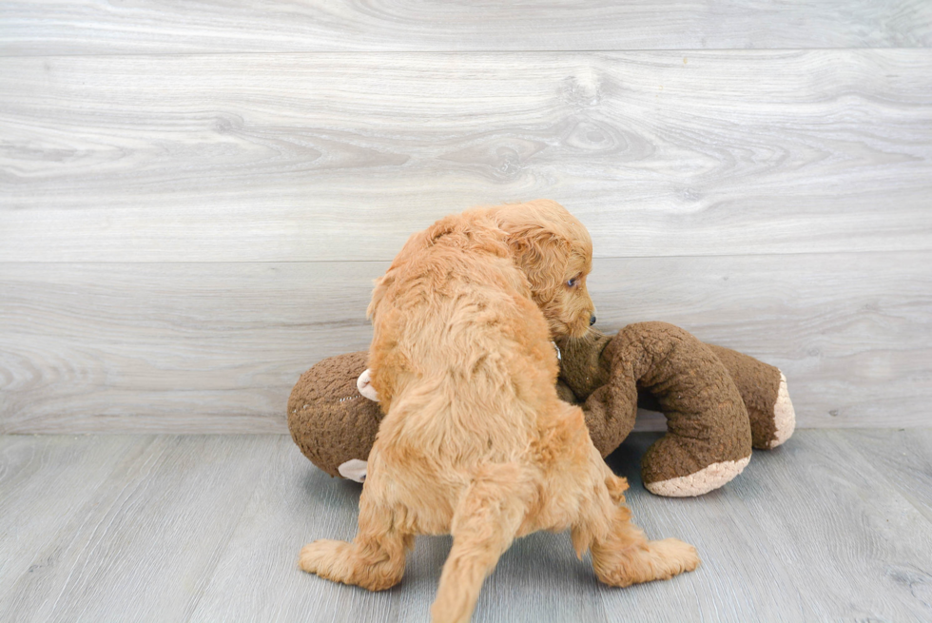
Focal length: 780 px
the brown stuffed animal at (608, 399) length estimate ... 430 mm
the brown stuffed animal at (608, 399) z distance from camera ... 667 mm
